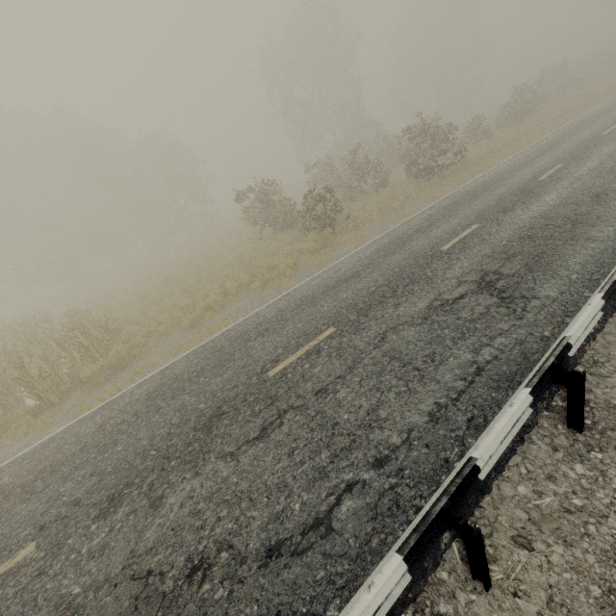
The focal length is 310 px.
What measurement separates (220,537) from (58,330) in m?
16.1

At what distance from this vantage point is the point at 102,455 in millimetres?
5680

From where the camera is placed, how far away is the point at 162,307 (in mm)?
13578

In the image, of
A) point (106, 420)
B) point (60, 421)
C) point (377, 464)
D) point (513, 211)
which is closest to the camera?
point (377, 464)

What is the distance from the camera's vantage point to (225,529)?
365 centimetres

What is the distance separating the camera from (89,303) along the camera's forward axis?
20.9 m

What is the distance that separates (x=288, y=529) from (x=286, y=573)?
0.39 m

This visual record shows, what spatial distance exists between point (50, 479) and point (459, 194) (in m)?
15.5

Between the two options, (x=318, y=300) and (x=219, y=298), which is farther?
(x=219, y=298)

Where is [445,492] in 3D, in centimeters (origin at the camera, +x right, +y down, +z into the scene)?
(114, 153, 255)

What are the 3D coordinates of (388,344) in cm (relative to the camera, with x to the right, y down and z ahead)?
(147, 66, 565)

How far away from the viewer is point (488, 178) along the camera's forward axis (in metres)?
13.7

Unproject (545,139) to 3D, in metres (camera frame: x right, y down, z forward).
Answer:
(13.10, -9.32, 17.00)

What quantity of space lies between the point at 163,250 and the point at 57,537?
34.4 m

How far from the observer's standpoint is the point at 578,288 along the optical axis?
209 inches

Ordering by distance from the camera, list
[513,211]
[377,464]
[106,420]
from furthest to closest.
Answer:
[513,211], [106,420], [377,464]

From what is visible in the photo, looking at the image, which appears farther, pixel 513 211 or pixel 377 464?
pixel 513 211

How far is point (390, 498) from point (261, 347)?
14.6 feet

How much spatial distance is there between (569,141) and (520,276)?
13.5m

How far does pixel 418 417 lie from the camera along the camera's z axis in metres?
4.13

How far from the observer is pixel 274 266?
543 inches
